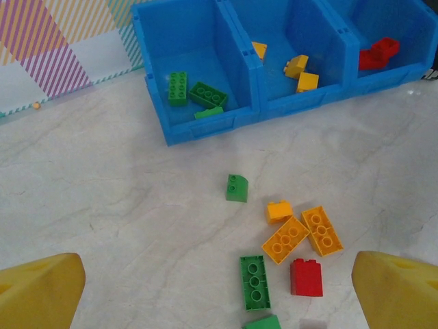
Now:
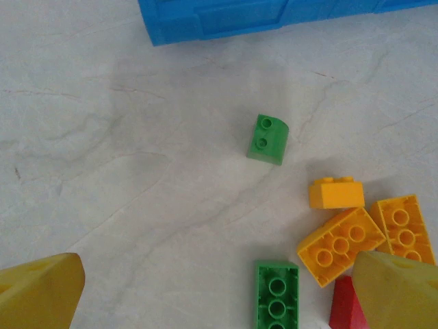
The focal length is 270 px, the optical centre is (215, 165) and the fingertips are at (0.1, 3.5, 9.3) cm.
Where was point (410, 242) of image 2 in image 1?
[324, 232]
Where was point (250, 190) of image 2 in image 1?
[231, 218]
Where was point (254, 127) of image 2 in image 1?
[228, 183]
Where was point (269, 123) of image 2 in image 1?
[234, 177]
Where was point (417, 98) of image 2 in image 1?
[317, 156]
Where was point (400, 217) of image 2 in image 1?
[316, 219]
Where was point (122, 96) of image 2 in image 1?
[151, 175]
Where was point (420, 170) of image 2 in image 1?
[327, 194]
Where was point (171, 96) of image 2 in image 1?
[179, 172]
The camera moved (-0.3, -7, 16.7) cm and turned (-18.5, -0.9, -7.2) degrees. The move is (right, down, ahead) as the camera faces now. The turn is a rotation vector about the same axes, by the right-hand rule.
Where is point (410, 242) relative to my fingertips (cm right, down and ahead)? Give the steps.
Match in image 1: (324, 232)
Lens distortion: small
Corrected for the turn = (324, 232) rotated by (18.5, 0.9, 7.2) degrees = (322, 157)
Shift in x = 322 - 410 = -88 px
Pixels from centre = 322 - 215 = 107 px
Depth = (focal length * move right - pixels from centre * move ahead) / shift = (270 * (-0.3) - 107 * 16.7) / (-88) = (-81 - 1786.9) / (-88) = -1867.9 / (-88) = 21.2 cm
Right of the camera: about 15.6 cm
Down from the camera: about 6.2 cm
Offset = (right, down, depth) - fingertips = (15.6, 6.2, 21.2) - (0.1, 3.5, 9.3) = (15.5, 2.7, 11.9) cm
Would closing now pinch that exact spot? no
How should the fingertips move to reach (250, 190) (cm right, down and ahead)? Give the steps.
Match in image 1: (231, 218)
Lens distortion: small
Corrected for the turn = (231, 218) rotated by (18.5, 0.9, 7.2) degrees = (234, 132)
Shift in y = 132 - 190 = -58 px
Pixels from centre = 132 - 165 = -33 px
Depth = (focal length * move down - pixels from centre * move ahead) / shift = (270 * (-7) - (-33) * 16.7) / (-58) = (-1890 - (-551.1)) / (-58) = -1338.9 / (-58) = 23.1 cm
Right of the camera = (x - centre x) * depth / focal length = (250 - 215) * 23.1 / 270 = 3.0 cm
Down from the camera = (y - centre y) * depth / focal length = (190 - 165) * 23.1 / 270 = 2.1 cm
Offset = (right, down, depth) - fingertips = (3.0, 2.1, 23.1) - (0.1, 3.5, 9.3) = (2.9, -1.4, 13.8) cm
Would closing now pinch that exact spot? no
